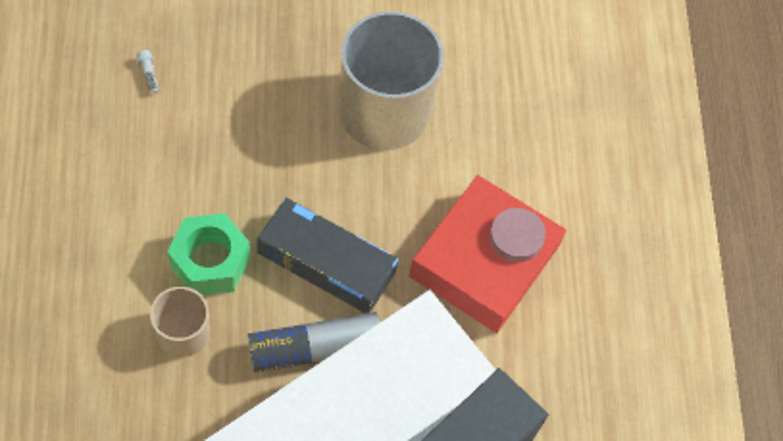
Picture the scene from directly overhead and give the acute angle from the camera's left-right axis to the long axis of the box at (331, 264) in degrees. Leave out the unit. 29
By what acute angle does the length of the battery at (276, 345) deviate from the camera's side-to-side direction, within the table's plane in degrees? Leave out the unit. 12
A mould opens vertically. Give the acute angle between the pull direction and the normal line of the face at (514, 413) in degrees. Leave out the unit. 0
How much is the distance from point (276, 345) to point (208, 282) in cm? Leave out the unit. 5.2
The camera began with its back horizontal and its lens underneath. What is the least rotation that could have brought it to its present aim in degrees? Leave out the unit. 27
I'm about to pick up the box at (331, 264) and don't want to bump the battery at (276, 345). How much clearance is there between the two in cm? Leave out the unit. 0.3
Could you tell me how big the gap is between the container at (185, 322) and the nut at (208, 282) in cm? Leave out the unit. 0.6
